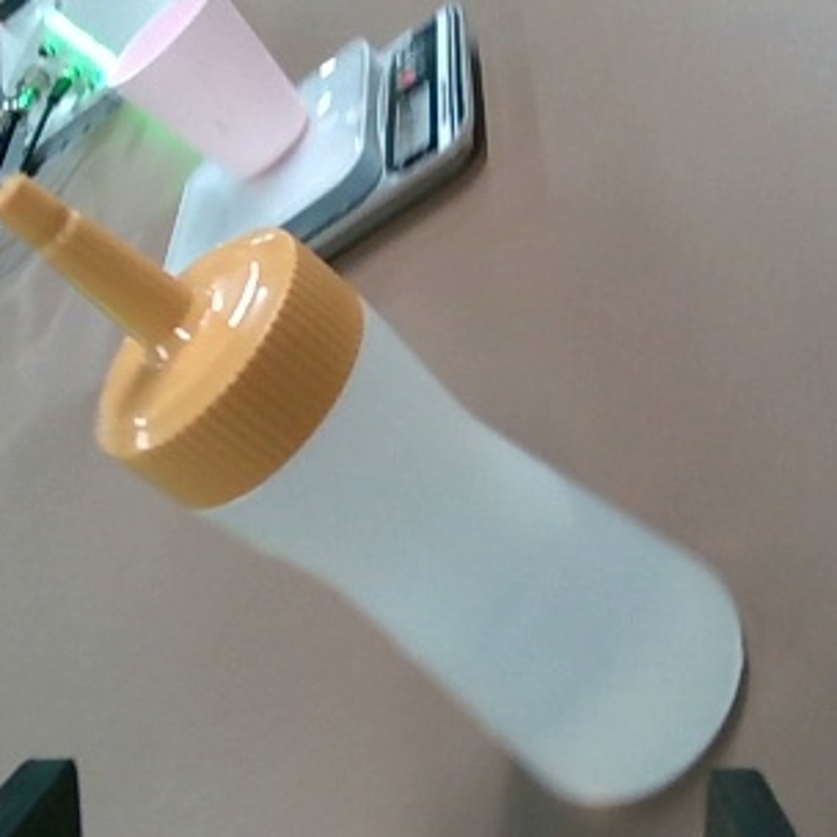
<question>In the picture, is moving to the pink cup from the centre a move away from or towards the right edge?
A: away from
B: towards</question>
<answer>A: away from</answer>
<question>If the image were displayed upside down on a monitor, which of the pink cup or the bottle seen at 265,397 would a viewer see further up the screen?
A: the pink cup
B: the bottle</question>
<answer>B: the bottle</answer>
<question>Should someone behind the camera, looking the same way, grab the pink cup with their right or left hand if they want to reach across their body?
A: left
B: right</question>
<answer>B: right</answer>
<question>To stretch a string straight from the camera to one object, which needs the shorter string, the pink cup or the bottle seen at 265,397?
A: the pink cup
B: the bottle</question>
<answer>B: the bottle</answer>
